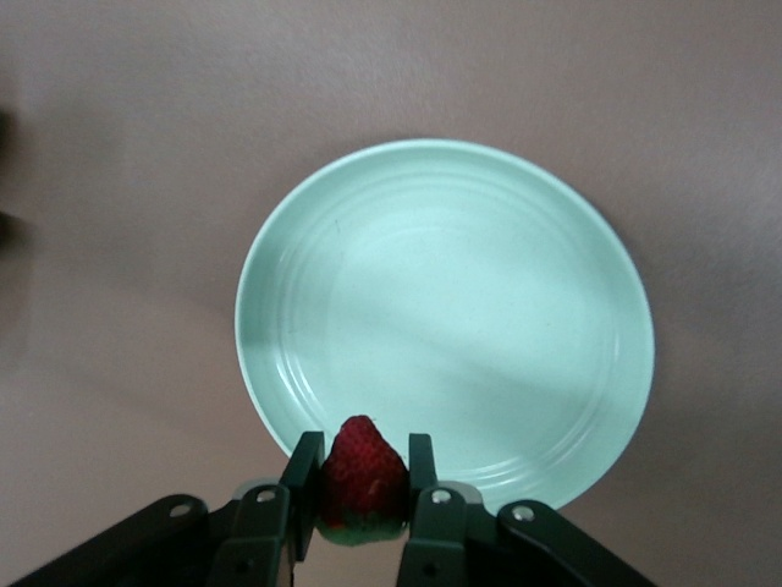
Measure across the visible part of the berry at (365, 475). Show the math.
Actual size ≈ 3.6 cm
Edge pixels: (359, 543), (370, 419)
Size in the image = √((370 - 359)² + (543 - 419)²) = 124 px
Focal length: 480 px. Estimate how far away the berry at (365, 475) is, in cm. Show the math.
Depth = focal length · actual size / size in the image = 480 · 3.6 / 124 = 13.9 cm
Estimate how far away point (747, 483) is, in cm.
23.4
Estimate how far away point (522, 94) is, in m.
0.21
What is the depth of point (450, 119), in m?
0.22
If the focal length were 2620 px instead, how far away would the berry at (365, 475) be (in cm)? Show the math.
Depth = focal length · actual size / size in the image = 2620 · 3.6 / 124 = 76.1 cm
